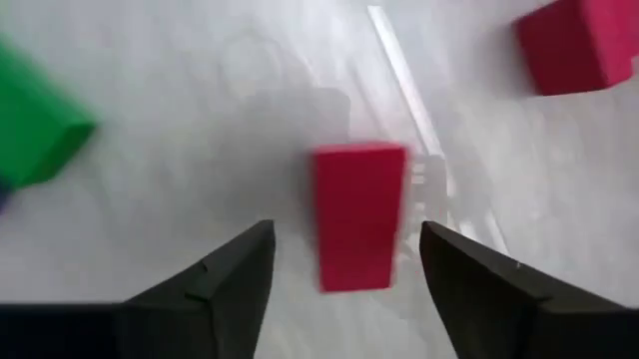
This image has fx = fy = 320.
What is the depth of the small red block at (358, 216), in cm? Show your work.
Actual size ≈ 3.1 cm
Edges: (316, 219), (404, 214)
Size in pixels = √((404 - 316)² + (219 - 214)²) = 88 px
Depth = focal length · actual size / size in pixels = 320 · 3.1 / 88 = 11.3 cm
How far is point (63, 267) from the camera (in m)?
0.13
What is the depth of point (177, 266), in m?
0.13
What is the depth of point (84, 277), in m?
0.13
